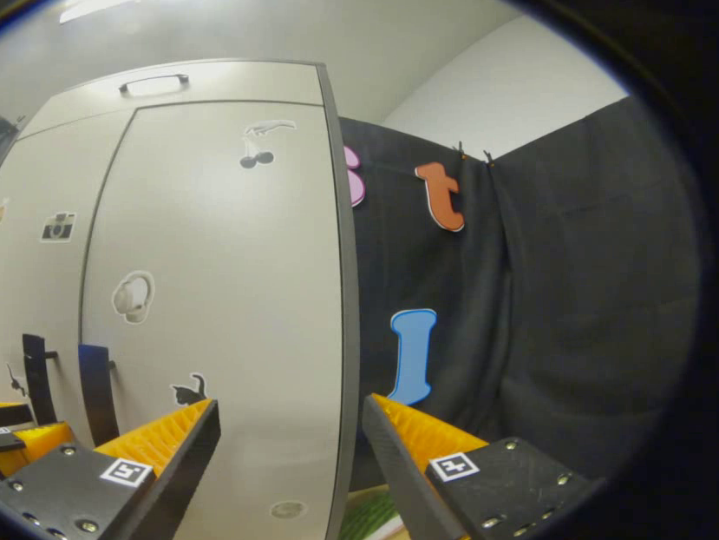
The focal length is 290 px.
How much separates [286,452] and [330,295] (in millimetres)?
183

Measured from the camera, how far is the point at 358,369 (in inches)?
9.96

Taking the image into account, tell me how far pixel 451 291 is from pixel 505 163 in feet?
2.450

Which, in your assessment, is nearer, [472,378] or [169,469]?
[169,469]

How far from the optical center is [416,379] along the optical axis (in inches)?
28.54

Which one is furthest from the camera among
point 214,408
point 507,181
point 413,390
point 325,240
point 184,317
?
point 507,181

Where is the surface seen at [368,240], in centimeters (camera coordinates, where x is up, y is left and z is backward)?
(9.0, -2.5, -74.5)

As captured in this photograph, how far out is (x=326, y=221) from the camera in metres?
0.281

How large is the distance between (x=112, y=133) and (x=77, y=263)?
0.718ft

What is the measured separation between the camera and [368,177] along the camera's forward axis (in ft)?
2.622

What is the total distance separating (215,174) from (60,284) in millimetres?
221

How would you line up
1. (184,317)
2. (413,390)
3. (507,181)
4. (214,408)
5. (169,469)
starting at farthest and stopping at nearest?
1. (507,181)
2. (413,390)
3. (184,317)
4. (214,408)
5. (169,469)

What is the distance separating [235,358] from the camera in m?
0.217

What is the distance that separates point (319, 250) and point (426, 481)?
23.6cm

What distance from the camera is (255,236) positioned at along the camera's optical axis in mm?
251

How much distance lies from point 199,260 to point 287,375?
0.148 m

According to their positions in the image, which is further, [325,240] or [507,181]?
[507,181]

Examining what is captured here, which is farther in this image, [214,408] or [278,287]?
[278,287]

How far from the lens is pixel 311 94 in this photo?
13.69 inches

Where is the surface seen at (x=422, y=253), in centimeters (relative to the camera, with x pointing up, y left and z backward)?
(5.7, -19.0, -81.5)

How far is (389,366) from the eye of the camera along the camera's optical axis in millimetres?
697

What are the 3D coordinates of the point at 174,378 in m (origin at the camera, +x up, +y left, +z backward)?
(-0.111, 0.160, -0.192)

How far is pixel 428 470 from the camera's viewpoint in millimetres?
72
